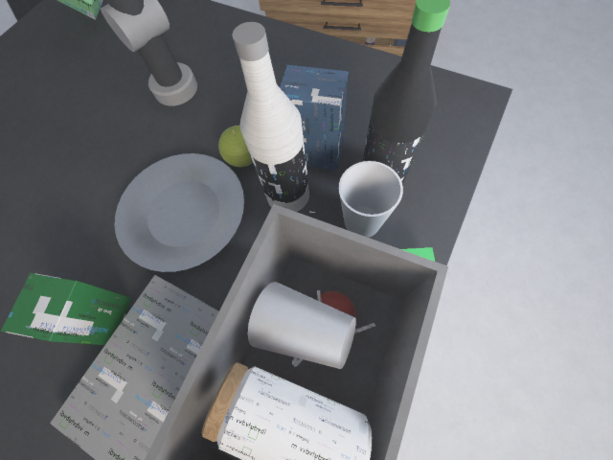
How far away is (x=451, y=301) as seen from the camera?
1113mm

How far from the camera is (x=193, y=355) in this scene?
0.438 meters

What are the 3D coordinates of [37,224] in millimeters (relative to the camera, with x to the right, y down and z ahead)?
(-486, -10, 574)

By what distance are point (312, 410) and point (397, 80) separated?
0.349 meters

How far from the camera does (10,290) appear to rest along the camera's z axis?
0.528 meters

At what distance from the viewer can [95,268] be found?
53.4 centimetres

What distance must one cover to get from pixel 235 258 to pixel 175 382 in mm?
195

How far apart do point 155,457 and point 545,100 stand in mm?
1827

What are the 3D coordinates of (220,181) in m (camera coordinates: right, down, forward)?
(-0.154, -0.087, 0.570)

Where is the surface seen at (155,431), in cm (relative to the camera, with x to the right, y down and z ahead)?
(-19.3, 25.8, 40.6)

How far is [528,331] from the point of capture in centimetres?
106.1

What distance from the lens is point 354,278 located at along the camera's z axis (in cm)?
47.8

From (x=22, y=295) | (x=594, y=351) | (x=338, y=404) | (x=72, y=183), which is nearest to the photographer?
(x=338, y=404)

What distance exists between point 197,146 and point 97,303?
329mm

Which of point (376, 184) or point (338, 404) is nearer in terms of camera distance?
point (338, 404)

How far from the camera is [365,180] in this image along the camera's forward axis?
1.578 ft

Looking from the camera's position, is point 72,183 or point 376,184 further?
point 72,183

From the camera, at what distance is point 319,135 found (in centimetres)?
49.6

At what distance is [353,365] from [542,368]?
0.928 metres

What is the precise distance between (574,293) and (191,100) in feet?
4.391

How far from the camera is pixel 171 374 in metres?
0.431

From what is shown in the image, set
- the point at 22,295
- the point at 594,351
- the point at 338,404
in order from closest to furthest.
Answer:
the point at 338,404, the point at 22,295, the point at 594,351
